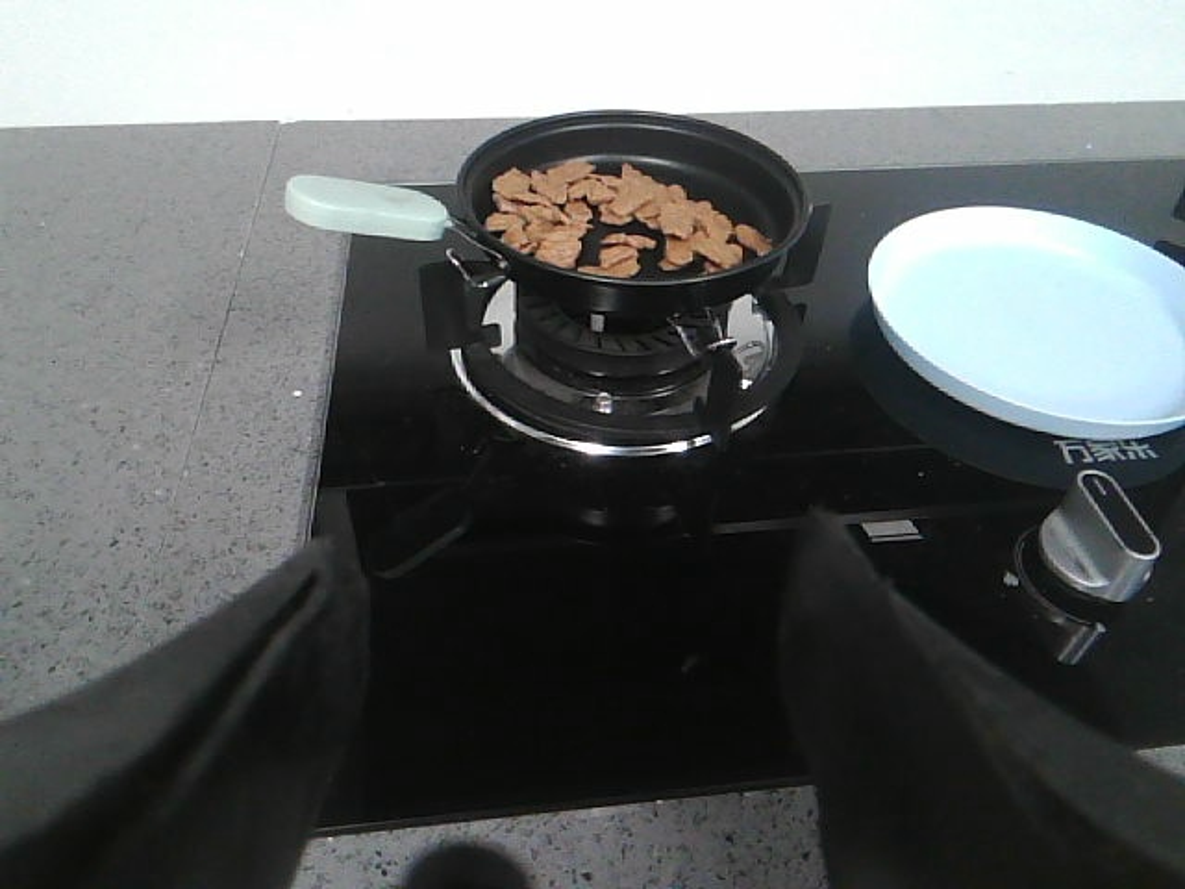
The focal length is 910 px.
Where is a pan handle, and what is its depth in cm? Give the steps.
Position in the image: (323, 202)
Opposite edges: (286, 197), (451, 221)
Span in the image = √((451 − 286)² + (221 − 197)²) = 167 px
Actual span ≈ 6.4 cm
Depth = focal length × actual span ÷ span in the image = 910 × 6.4 ÷ 167 = 34.9 cm
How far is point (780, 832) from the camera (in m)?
0.298
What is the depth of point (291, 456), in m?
0.415
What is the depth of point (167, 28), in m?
0.602
